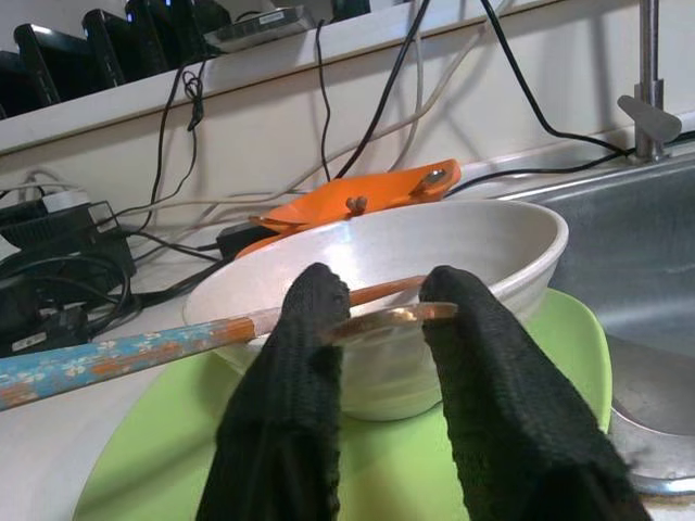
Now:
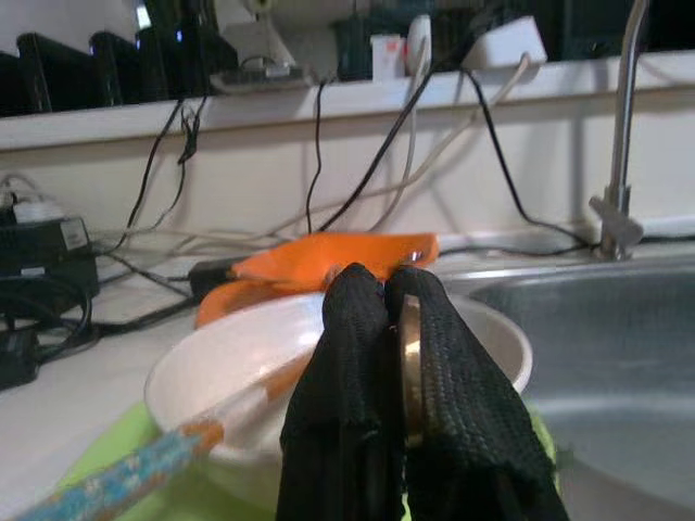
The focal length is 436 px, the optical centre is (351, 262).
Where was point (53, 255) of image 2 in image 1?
[86, 239]
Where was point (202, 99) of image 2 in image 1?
[201, 63]
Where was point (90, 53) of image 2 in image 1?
[85, 36]
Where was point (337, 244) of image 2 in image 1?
[357, 185]
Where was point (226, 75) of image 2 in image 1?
[220, 31]
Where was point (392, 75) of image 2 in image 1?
[390, 4]
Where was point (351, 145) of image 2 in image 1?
[358, 86]
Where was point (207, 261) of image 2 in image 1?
[233, 226]
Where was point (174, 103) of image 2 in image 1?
[174, 72]
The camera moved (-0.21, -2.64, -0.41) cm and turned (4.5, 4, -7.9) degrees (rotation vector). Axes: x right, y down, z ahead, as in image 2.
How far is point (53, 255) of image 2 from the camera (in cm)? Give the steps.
In image 1: (86, 239)
Lens distortion: small
With the camera's turn undone = (86, 239) rotated by (-4.5, -4, 7.9) degrees = (47, 233)
Shift in y = 233 - 255 = -22 px
Pixels from centre = 233 - 262 = -29 px
Depth = (focal length * move down - pixels from centre * move ahead) / shift = (436 * (-2.64) - (-29) * (-0.41)) / (-22) = (-1151.04 - 11.89) / (-22) = -1162.93 / (-22) = 52.9 cm
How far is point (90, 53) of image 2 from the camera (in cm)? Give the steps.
In image 1: (85, 36)
Lens distortion: small
With the camera's turn undone = (85, 36) rotated by (-4.5, -4, 7.9) degrees = (85, 33)
Shift in y = 33 - 53 = -20 px
Pixels from centre = 33 - 262 = -229 px
Depth = (focal length * move down - pixels from centre * move ahead) / shift = (436 * (-2.64) - (-229) * (-0.41)) / (-20) = (-1151.04 - 93.89) / (-20) = -1244.93 / (-20) = 62.2 cm
